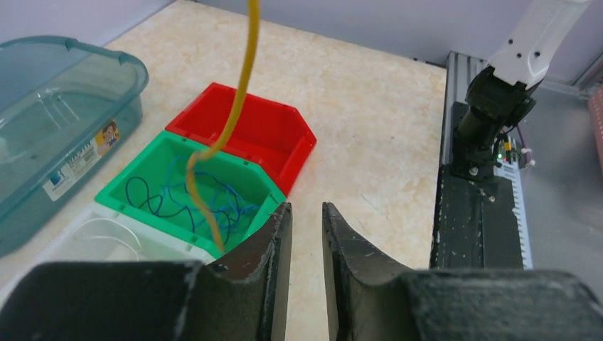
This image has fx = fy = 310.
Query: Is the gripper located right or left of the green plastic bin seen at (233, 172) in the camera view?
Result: right
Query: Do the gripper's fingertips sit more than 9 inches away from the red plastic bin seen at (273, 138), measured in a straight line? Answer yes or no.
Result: yes
